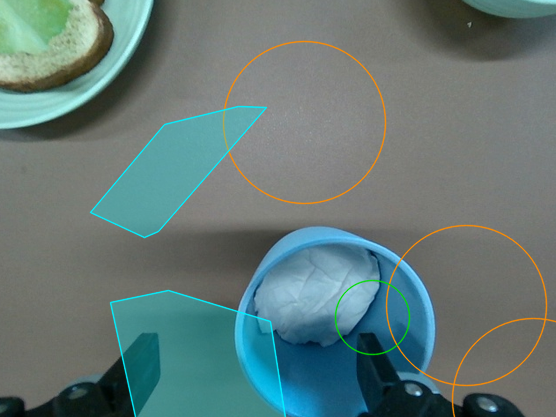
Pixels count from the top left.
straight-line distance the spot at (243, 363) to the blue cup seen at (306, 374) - 47 millimeters.
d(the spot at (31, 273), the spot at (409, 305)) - 246 millimeters.
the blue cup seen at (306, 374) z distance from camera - 171 millimeters.
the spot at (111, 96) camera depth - 226 millimeters.
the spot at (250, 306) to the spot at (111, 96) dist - 166 millimeters.
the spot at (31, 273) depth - 236 millimeters.
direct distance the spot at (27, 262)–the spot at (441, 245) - 287 millimeters.
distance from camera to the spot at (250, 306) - 168 millimeters.
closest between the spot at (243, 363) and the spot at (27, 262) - The spot at (243, 363).
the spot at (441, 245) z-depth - 234 millimeters.
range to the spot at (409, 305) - 158 millimeters.
